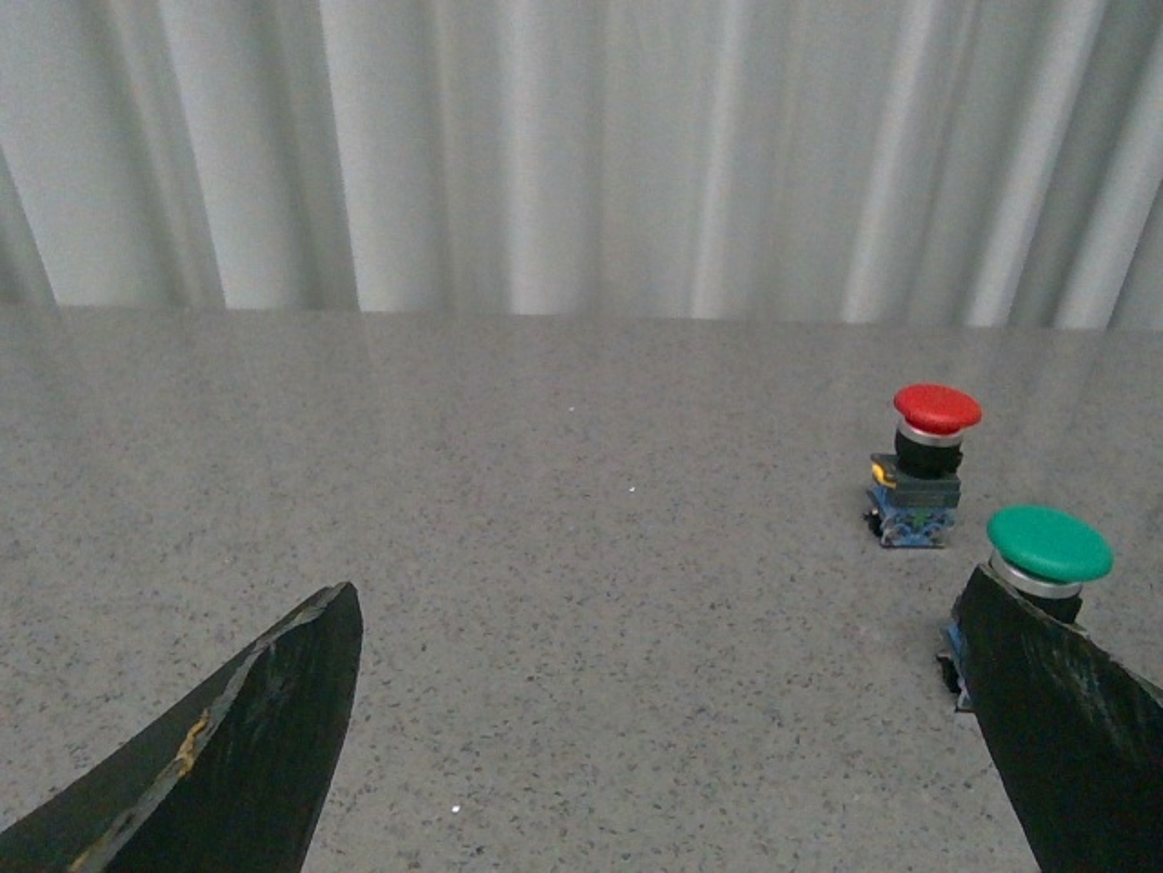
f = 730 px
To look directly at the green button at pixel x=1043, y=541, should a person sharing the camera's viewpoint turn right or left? right
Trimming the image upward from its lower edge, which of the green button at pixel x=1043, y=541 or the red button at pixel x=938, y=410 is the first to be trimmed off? the green button
